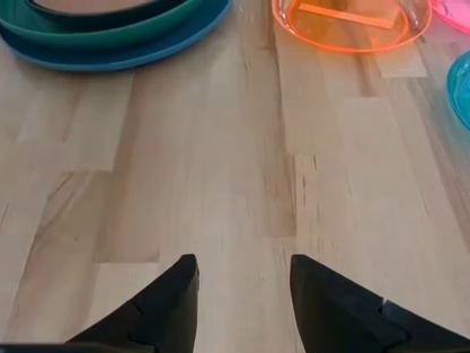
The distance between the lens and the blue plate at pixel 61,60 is 343 mm.
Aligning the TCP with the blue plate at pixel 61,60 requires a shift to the left.
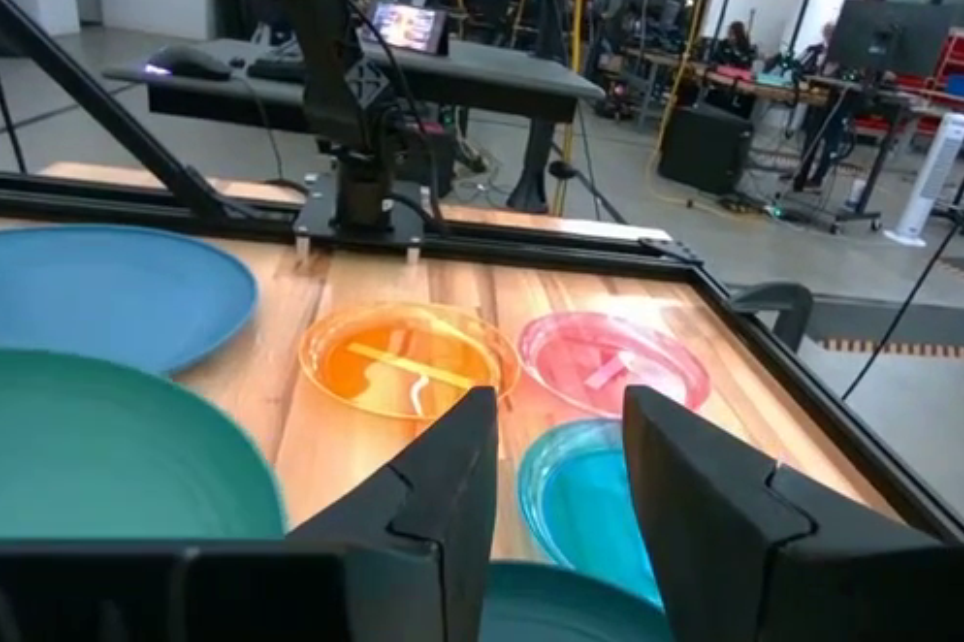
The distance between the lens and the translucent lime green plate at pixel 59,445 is 308 mm.
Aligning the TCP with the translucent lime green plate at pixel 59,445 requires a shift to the left.
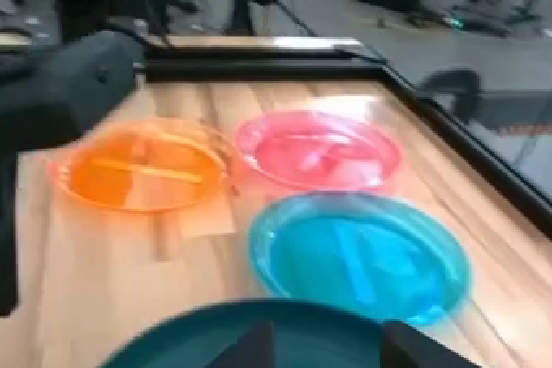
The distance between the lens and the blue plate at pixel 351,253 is 392 mm.
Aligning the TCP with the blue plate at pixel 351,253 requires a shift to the right.
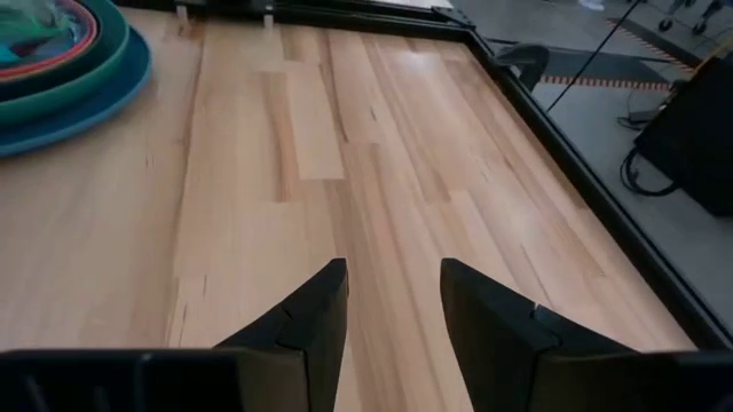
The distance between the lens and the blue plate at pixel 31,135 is 280 mm.
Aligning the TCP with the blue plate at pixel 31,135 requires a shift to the left.
